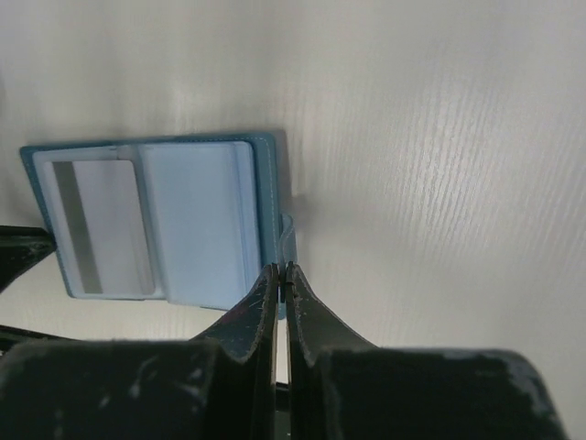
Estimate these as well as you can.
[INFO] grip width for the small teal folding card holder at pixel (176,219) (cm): 9.7
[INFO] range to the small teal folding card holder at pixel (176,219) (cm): 20.1
